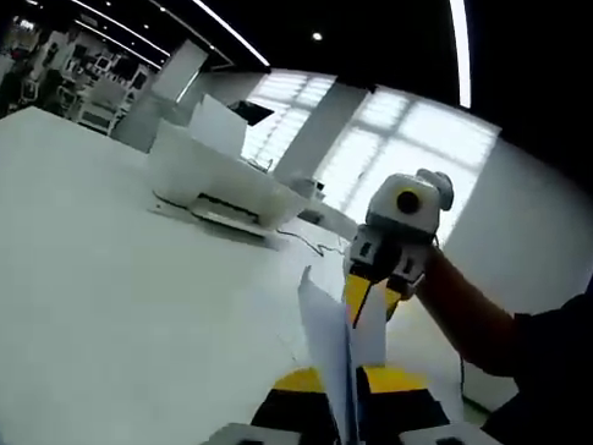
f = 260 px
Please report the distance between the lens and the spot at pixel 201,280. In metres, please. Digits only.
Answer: 0.31
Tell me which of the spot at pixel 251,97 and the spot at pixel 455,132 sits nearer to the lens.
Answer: spot at pixel 455,132
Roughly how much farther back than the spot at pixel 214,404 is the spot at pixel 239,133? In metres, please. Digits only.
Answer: 0.71
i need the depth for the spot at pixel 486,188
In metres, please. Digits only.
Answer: 2.11
